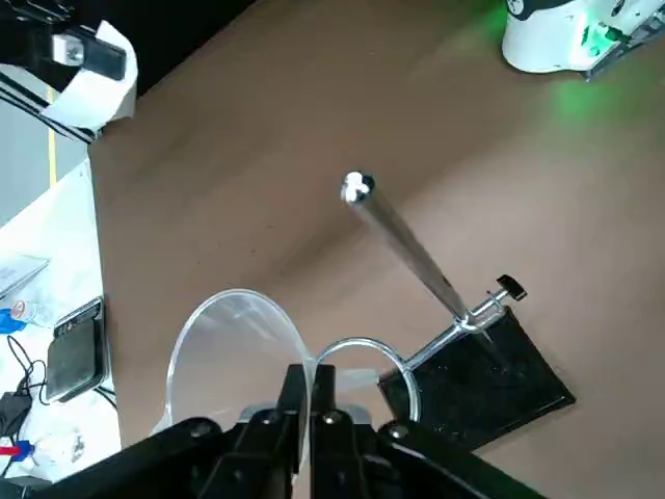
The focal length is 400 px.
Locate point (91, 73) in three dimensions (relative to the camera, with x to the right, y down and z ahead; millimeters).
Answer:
(-175, -131, 288)

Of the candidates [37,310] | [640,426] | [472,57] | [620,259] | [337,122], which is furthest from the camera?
[37,310]

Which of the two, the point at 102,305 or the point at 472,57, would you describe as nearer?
the point at 472,57

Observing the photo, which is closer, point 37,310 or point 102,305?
point 102,305

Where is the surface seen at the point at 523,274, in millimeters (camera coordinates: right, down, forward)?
(255, 27, 542)

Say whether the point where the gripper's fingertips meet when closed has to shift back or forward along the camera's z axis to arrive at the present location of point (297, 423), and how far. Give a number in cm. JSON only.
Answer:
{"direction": "back", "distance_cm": 3.6}

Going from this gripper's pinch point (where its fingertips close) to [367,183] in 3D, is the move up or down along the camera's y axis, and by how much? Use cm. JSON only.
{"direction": "up", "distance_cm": 6.8}

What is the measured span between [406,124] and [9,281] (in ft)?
3.535

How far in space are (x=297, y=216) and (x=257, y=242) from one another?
0.307 ft

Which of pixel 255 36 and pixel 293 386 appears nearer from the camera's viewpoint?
pixel 293 386

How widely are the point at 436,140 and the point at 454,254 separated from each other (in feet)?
0.676

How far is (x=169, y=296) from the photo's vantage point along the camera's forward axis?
81.6 centimetres

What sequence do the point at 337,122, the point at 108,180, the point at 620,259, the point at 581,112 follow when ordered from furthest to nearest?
the point at 108,180 → the point at 337,122 → the point at 581,112 → the point at 620,259

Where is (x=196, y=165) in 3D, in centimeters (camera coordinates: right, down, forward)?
(-31.5, -20.5, 92.2)

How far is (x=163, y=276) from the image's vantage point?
84.4cm

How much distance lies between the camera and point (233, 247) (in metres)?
0.786

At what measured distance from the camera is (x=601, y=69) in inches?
23.25

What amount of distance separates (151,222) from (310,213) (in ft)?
1.379

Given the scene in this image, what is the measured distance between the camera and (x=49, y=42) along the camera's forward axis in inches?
10.69

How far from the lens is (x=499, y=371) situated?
1.650 ft

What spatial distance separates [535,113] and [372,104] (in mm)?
286

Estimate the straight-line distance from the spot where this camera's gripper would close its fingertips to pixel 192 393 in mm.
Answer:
91

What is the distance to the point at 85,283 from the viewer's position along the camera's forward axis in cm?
95.1

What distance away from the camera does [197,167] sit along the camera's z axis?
91.7 cm

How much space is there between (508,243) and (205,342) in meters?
0.475

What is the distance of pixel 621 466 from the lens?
0.433m

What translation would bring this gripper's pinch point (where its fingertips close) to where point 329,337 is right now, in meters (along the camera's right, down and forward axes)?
(0.001, 0.078, 0.476)
